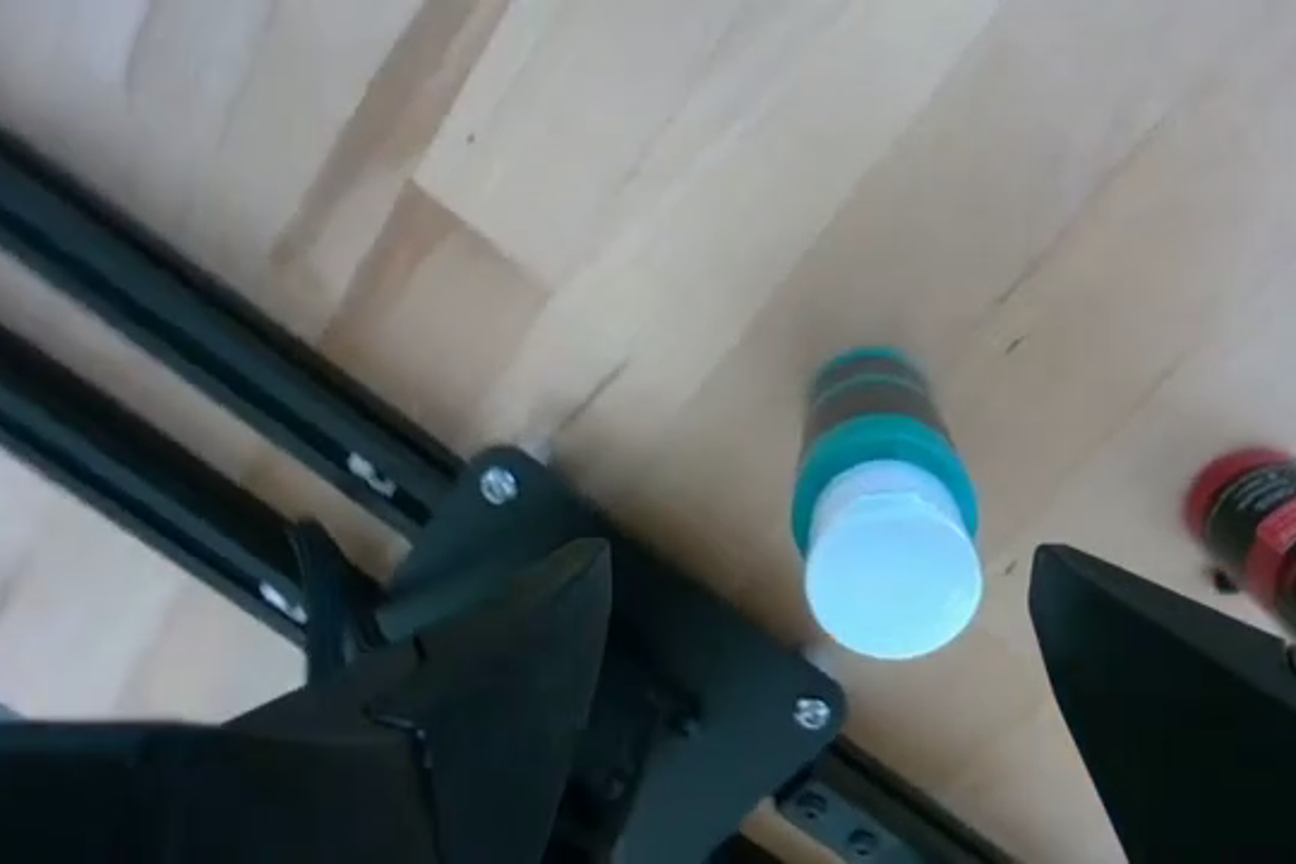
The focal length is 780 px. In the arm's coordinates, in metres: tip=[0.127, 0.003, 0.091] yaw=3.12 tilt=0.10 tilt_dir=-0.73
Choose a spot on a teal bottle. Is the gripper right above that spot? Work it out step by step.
Teal bottle: pixel (882, 502)
Where the gripper would land: (817, 547)
Offset right in the picture ≈ 0.010 m
Offset up in the picture ≈ 0.006 m
Picture right, in the arm's axes = (cos(yaw), sin(yaw)) = (cos(3.12), sin(3.12)) = (-1.000, 0.022)
Picture up, in the arm's axes = (-sin(yaw), cos(yaw)) = (-0.022, -1.000)
Move = offset right × picture right + offset up × picture up = 0.010 × (-1.000, 0.022) + 0.006 × (-0.022, -1.000) = (-0.010, -0.006) m
Goal = tip + move = (0.127, 0.003) + (-0.010, -0.006) = (0.117, -0.003) m
Distance to move = √((-0.010)² + (-0.006)²) = 0.012 m
Lined up (within 0.02 m)? 0.012 < 0.02, so yes
